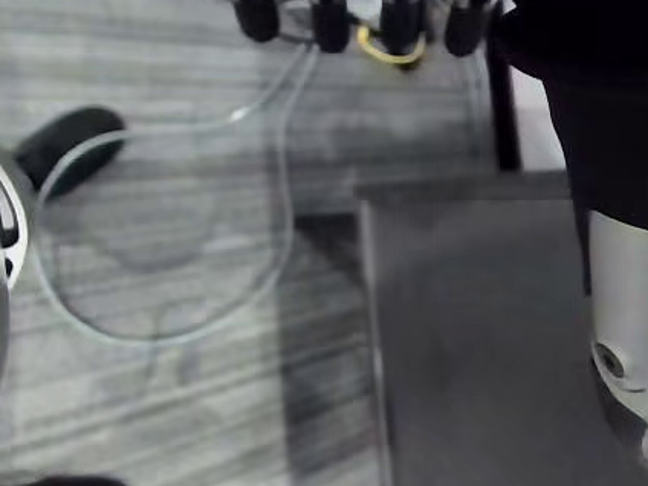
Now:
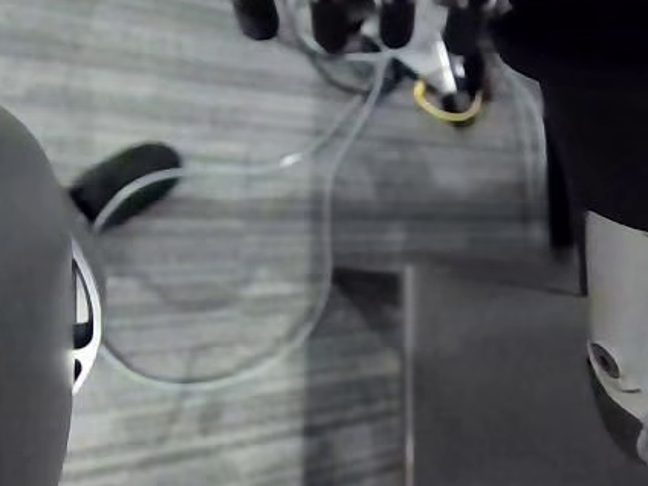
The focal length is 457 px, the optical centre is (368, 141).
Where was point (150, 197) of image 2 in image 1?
[96, 163]
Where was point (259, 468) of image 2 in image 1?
[240, 408]
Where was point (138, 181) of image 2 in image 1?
[80, 146]
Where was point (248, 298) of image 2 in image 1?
[211, 253]
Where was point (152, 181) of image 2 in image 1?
[94, 145]
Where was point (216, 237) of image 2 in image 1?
[171, 197]
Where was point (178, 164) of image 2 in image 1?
[120, 126]
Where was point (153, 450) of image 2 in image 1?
[133, 404]
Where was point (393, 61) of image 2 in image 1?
hidden
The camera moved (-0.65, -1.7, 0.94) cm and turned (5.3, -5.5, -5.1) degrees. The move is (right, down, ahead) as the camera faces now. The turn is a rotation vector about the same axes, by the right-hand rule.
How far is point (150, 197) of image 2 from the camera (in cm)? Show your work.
Same point in image 1: (96, 163)
Lens distortion: small
Without the rotation = (96, 163) rotated by (-5.3, 5.5, 5.1) degrees = (148, 182)
Shift in y = 182 - 197 = -15 px
Pixels from centre = 182 - 141 = 41 px
Depth = (focal length * move down - pixels from centre * move ahead) / shift = (457 * (-1.7) - 41 * 0.94) / (-15) = (-776.9 - 38.54) / (-15) = -815.44 / (-15) = 54.4 cm
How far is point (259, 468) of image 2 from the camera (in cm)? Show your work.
Same point in image 1: (240, 408)
Lens distortion: small
Without the rotation = (240, 408) rotated by (-5.3, 5.5, 5.1) degrees = (254, 449)
Shift in y = 449 - 468 = -19 px
Pixels from centre = 449 - 141 = 308 px
Depth = (focal length * move down - pixels from centre * move ahead) / shift = (457 * (-1.7) - 308 * 0.94) / (-19) = (-776.9 - 289.52) / (-19) = -1066.42 / (-19) = 56.1 cm
